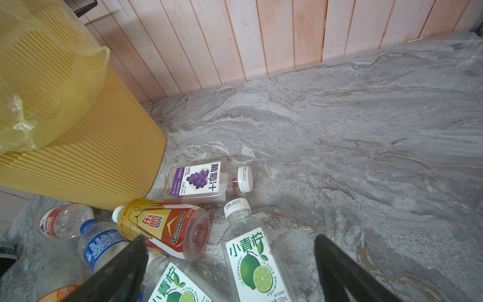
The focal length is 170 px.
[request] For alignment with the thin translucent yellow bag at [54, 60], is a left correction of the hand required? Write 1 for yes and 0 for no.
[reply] 1
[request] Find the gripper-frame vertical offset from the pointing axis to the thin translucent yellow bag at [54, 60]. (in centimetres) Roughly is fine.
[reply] Up: 9 centimetres.
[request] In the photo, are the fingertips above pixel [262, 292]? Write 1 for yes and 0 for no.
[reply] 1.
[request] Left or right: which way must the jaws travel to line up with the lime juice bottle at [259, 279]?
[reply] Right.
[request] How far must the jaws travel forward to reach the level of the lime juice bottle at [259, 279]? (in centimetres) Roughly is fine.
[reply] 5 centimetres.
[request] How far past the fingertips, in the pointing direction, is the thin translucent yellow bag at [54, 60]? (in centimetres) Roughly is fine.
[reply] 17 centimetres.
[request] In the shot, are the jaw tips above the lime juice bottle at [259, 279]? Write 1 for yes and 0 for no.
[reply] 1.
